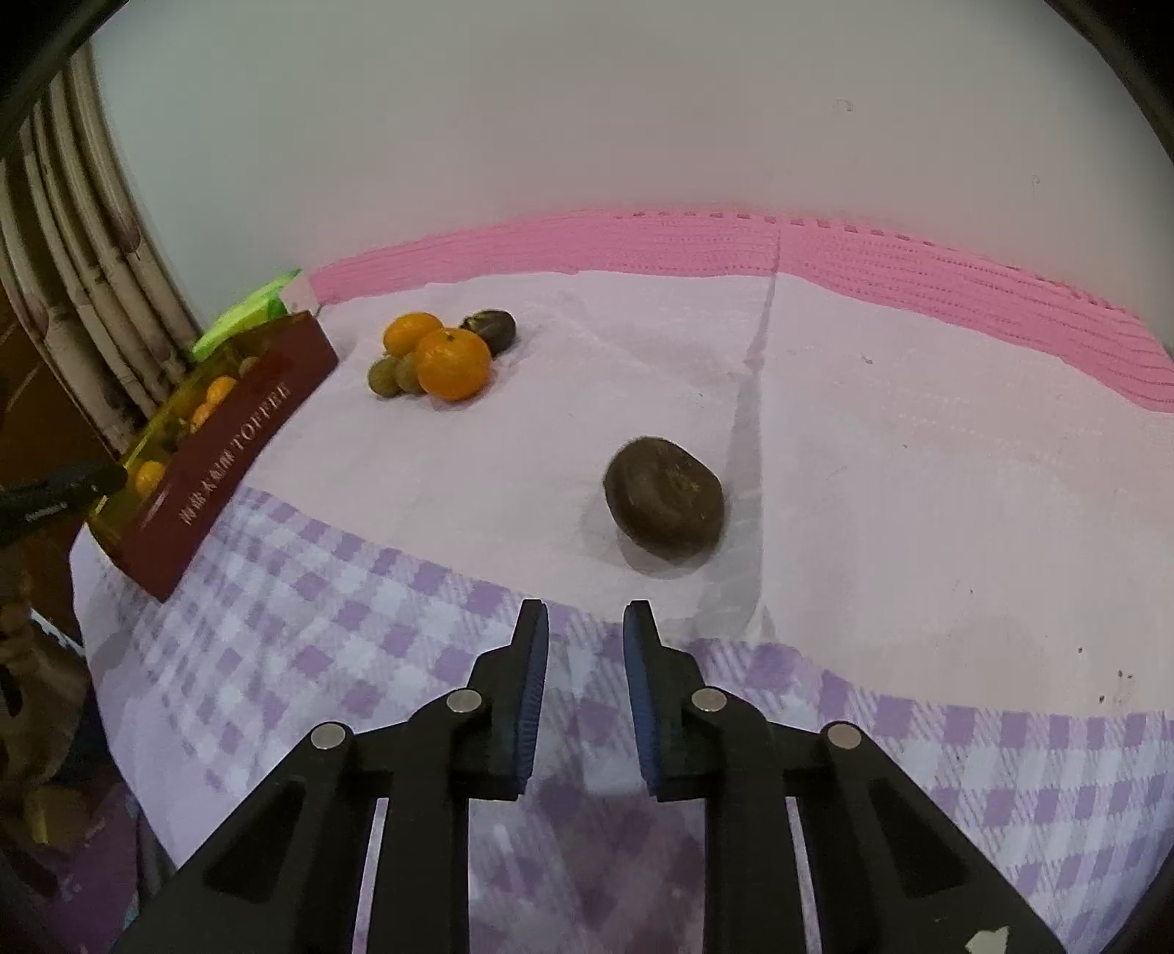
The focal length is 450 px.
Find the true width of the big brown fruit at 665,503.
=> 4.4 centimetres
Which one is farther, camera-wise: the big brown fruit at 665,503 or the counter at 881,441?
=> the counter
